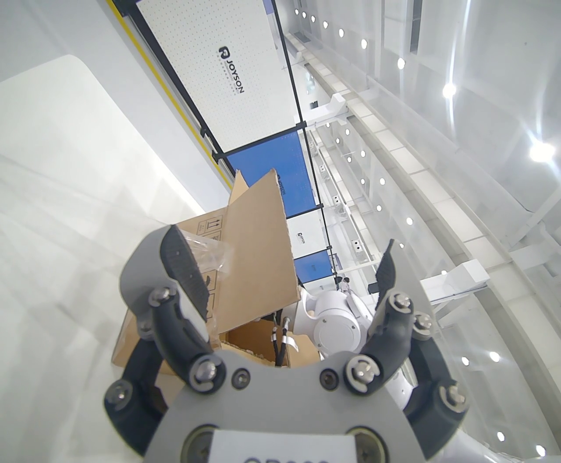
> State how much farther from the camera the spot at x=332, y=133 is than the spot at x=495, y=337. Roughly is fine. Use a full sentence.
Taking the spot at x=495, y=337 as the reference, the spot at x=332, y=133 is farther away by 13 feet.
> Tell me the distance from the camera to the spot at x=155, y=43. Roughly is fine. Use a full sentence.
In camera coordinates, the spot at x=155, y=43 has a depth of 6 feet.
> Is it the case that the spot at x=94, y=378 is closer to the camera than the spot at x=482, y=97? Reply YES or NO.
YES
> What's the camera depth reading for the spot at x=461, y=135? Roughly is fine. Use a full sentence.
The camera sees the spot at x=461, y=135 at a depth of 14 feet.
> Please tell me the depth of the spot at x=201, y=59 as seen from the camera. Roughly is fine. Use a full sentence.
By my estimate, the spot at x=201, y=59 is 6 feet from the camera.
